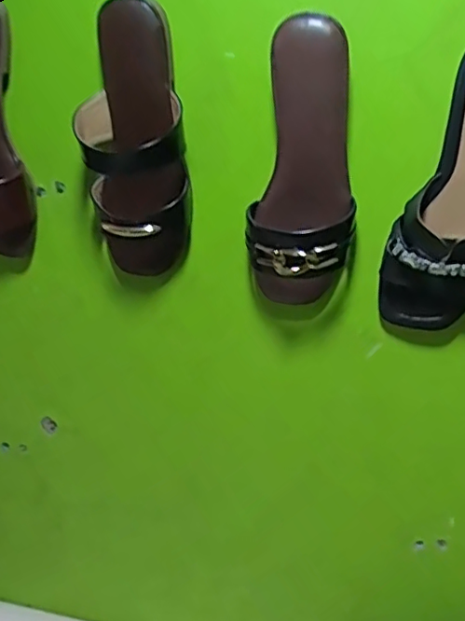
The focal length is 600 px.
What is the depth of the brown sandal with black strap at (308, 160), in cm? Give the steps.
Edges: (301, 12), (301, 305)
True span ≈ 25.0 cm
Span in the image = 305 - 12 = 293 px
Depth = focal length · true span / span in the image = 600 · 25.0 / 293 = 51.2 cm
